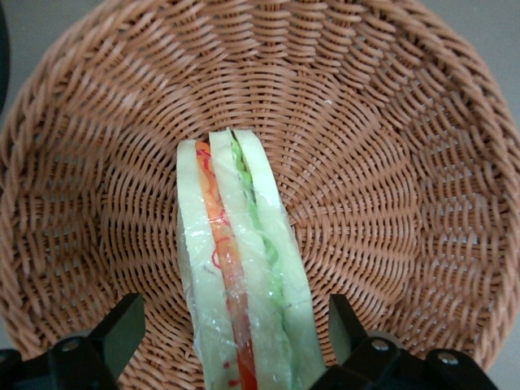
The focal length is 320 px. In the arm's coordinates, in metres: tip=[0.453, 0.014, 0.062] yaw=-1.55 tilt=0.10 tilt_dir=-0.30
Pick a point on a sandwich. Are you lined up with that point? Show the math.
Sandwich: at (239, 277)
Going straight down, the gripper lands at: (238, 300)
Gap right in the image ~ 0.002 m
Gap up in the image ~ 0.022 m
Image right, in the arm's axes = (cos(yaw), sin(yaw)) = (cos(-1.55), sin(-1.55)) = (0.021, -1.000)
Image up, in the arm's axes = (-sin(yaw), cos(yaw)) = (1.000, 0.021)
Move = gap right * image right + gap up * image up = 0.002 * (0.021, -1.000) + 0.022 * (1.000, 0.021) = (0.022, -0.002) m
Goal = tip + move = (0.453, 0.014) + (0.022, -0.002) = (0.475, 0.012) m
Length of the move = sqrt(0.022**2 + (-0.002)**2) = 0.022 m
Lined up (within 0.02 m)? 0.022 >= 0.02, so no
